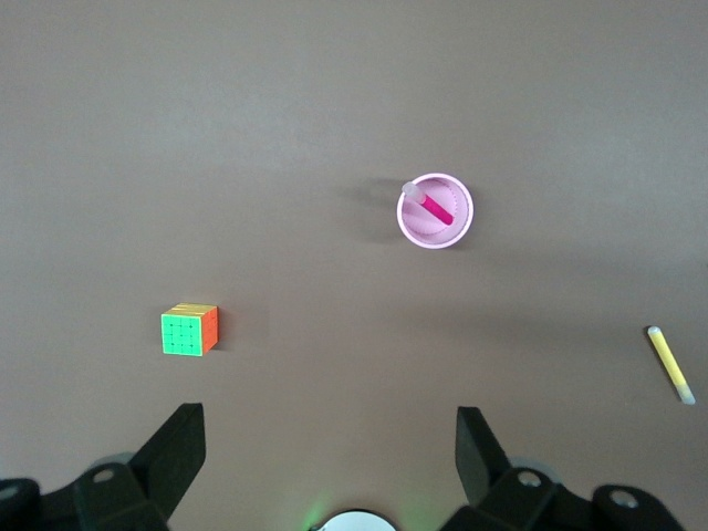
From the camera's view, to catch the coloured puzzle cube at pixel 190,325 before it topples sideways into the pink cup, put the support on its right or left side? right
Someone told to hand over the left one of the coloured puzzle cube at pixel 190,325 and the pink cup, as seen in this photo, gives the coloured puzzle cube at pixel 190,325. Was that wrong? no
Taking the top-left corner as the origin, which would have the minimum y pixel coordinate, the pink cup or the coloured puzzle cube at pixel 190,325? the pink cup
